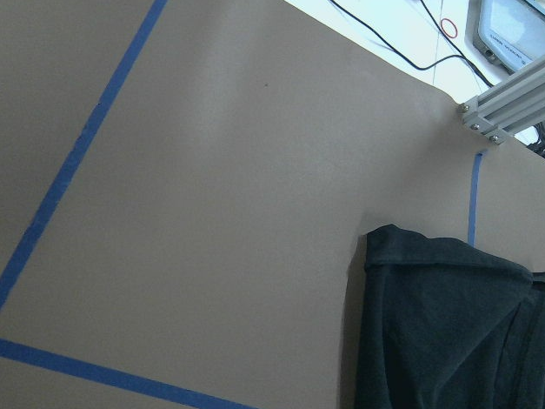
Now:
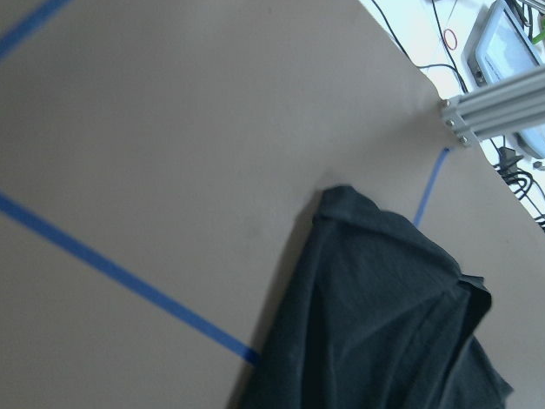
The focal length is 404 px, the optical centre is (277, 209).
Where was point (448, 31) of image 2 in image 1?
[444, 21]
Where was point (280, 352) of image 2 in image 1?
out of view
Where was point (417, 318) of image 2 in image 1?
[500, 337]
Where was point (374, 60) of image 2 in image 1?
[380, 93]
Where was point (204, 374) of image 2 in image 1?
out of view
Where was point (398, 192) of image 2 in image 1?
[442, 215]
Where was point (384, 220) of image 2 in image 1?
[437, 250]
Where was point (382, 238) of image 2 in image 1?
[440, 268]
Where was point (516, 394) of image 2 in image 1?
out of view
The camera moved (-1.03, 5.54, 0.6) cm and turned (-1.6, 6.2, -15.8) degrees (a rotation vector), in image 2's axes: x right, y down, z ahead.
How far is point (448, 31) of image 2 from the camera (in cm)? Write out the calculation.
Same point in image 1: (444, 21)
Lens distortion: small
Corrected for the turn = (444, 21) rotated by (1.6, -6.2, 15.8) degrees = (441, 61)
Disparity in y = 61 - 31 = 30 px
Pixels from centre = 61 - 209 = -148 px
Depth = (focal length * move down - pixels from centre * move ahead) / disparity = (404 * 5.54 - (-148) * 0.6) / 30 = (2238.16 - (-88.8)) / 30 = 2326.96 / 30 = 77.6 cm
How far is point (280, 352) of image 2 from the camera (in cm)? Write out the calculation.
Same point in image 1: out of view, so can't triangulate
Estimated depth ~ 33.7 cm
